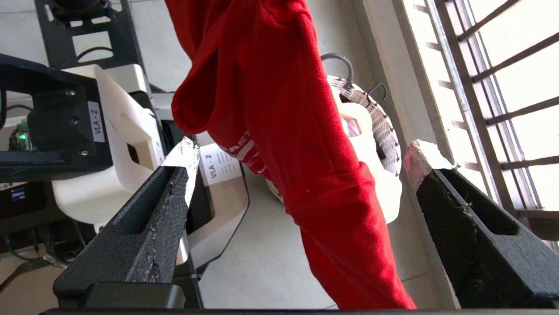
Of point (x=184, y=280) and the laundry basket located at (x=384, y=131), the more remote from the camera is the laundry basket located at (x=384, y=131).
Measured from the camera, the closer of point (x=340, y=26) and point (x=62, y=243) is point (x=62, y=243).
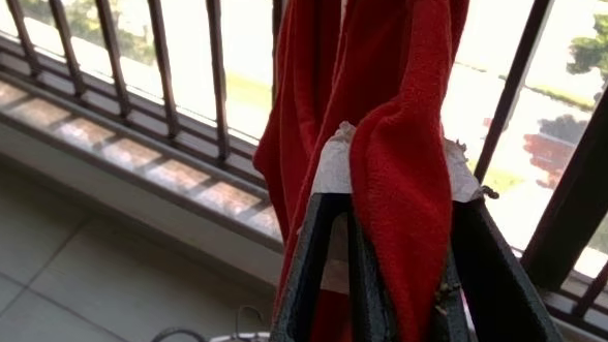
Of point (x=581, y=301) and point (x=248, y=186), the more remote from the camera is point (x=248, y=186).
Measured from the camera, the closer of point (x=155, y=155) and point (x=506, y=151) is point (x=506, y=151).
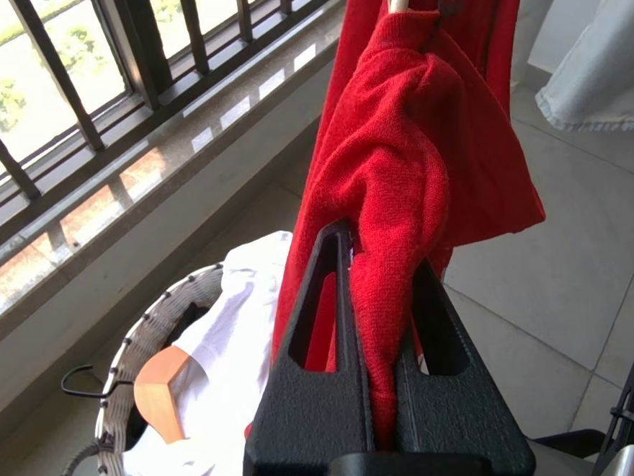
Of point (x=374, y=161) and the laundry basket located at (x=149, y=327), the more remote from the camera is the laundry basket located at (x=149, y=327).
Measured from the camera, the closer of point (x=173, y=349) and point (x=145, y=18) is point (x=173, y=349).
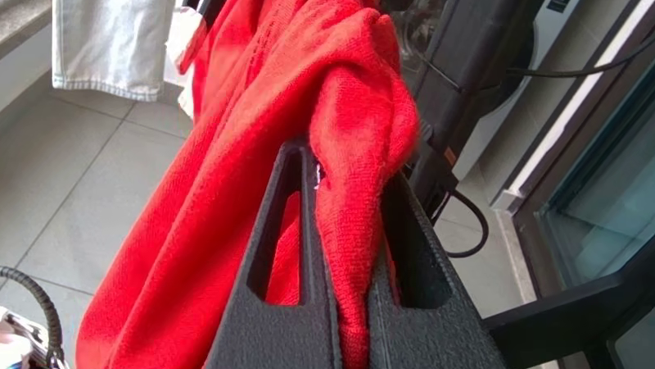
Of point (x=45, y=228) and point (x=642, y=184), the more remote from the camera is point (x=642, y=184).
